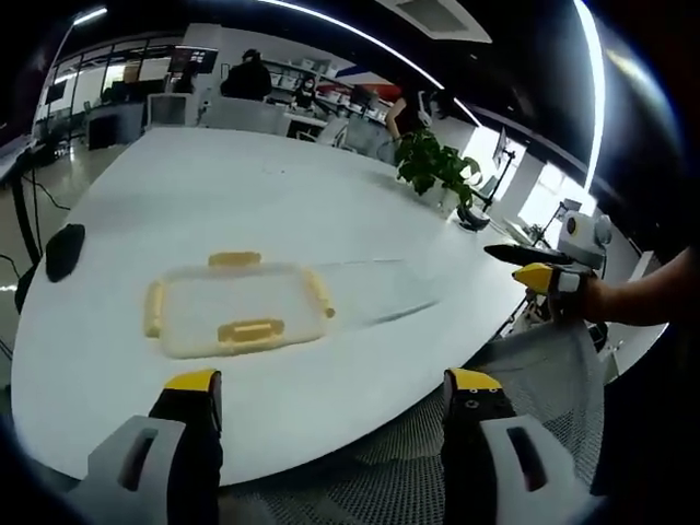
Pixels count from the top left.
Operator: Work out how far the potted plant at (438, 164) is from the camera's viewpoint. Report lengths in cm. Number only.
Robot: 78.1
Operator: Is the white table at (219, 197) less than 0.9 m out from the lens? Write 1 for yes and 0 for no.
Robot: 1
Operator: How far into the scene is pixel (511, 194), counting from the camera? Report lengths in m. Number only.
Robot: 4.505
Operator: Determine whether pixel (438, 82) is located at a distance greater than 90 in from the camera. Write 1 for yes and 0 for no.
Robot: 1
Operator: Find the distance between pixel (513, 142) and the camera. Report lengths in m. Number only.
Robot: 4.166
